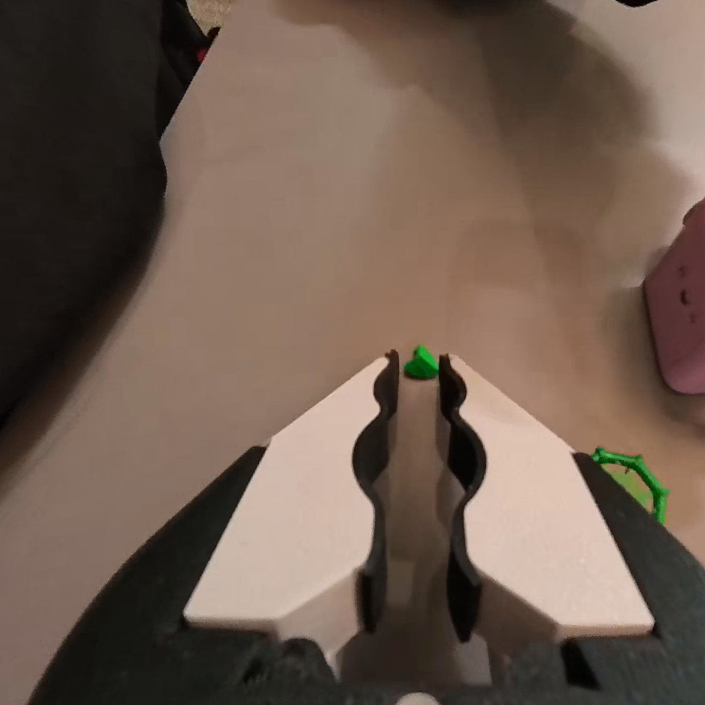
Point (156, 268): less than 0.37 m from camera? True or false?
True
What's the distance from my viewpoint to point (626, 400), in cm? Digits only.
14.4
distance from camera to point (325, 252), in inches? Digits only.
7.4
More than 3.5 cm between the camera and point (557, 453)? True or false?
True
